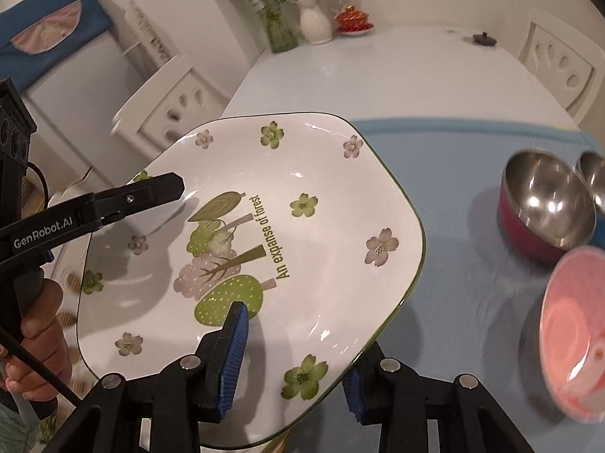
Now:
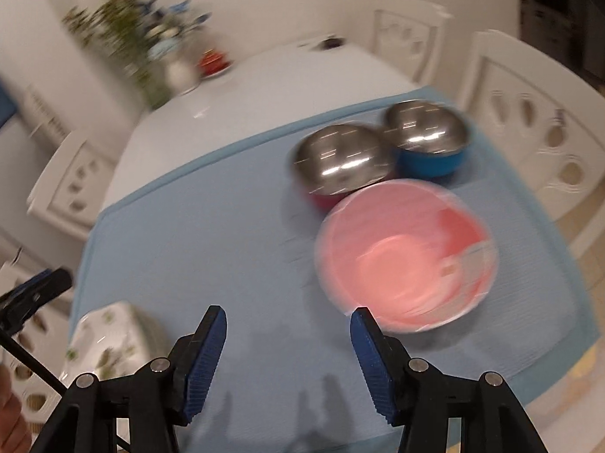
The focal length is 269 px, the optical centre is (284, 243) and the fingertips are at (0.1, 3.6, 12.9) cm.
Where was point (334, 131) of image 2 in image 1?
[545, 160]
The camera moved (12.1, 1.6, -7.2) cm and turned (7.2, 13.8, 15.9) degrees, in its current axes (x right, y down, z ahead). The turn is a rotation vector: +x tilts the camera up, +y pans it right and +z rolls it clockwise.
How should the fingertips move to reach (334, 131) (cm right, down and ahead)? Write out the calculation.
In image 1: (545, 160)
Lens distortion: too large to triangulate
Estimated depth: about 31.5 cm
Right of the camera: about 6.2 cm
Down from the camera: about -14.2 cm
From the fingertips = (right, down, depth) - fingertips = (6.2, -14.2, 31.5) - (0.1, 3.6, 12.9) = (6.1, -17.8, 18.6) cm
Between the fingers? no
